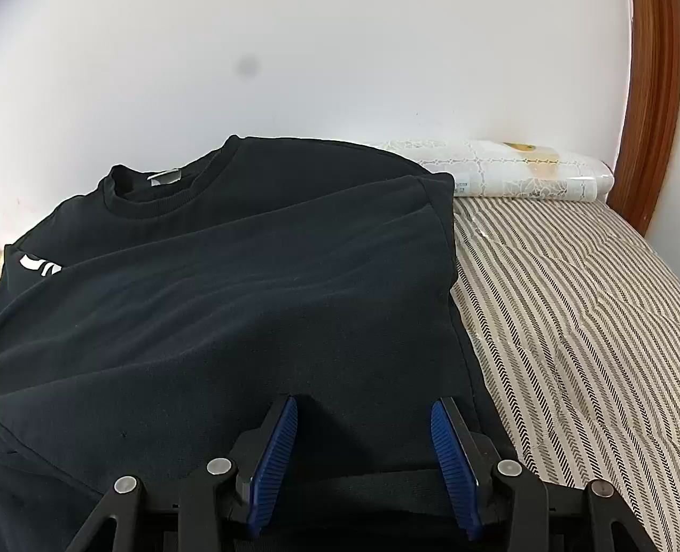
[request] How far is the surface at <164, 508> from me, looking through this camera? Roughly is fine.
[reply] approx. 6 centimeters
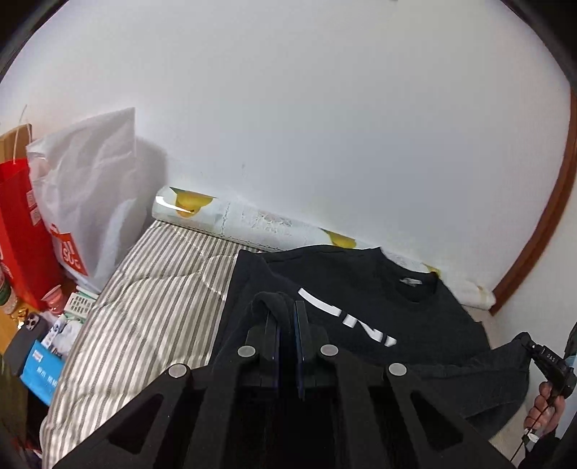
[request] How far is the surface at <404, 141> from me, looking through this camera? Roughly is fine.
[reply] approx. 30 centimeters
